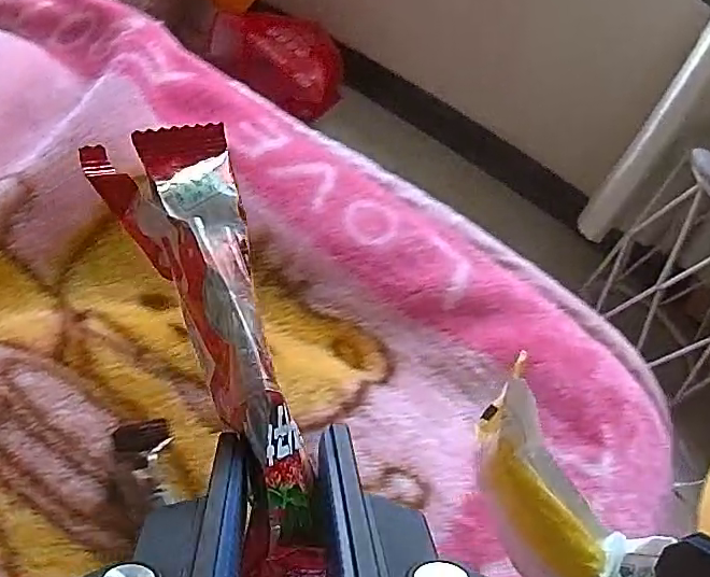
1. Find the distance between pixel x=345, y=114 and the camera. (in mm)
~1535 mm.
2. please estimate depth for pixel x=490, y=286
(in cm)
~35.6 cm.
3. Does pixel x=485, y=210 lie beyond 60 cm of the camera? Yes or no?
Yes.
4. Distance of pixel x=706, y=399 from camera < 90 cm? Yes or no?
No.
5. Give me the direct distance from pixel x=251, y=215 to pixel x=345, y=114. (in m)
~1.278 m.
